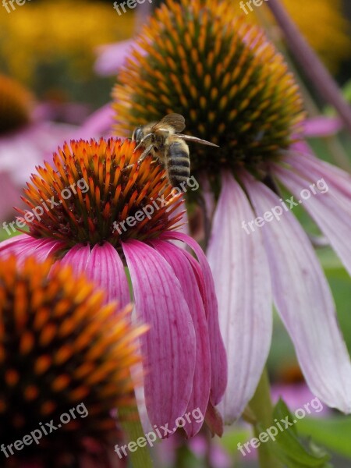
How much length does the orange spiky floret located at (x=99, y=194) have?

Around 3.1 centimeters, longest side.

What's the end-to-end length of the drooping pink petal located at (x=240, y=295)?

4.9 centimeters.

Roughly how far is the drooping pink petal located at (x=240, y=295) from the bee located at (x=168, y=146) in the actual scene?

~3.7 centimeters

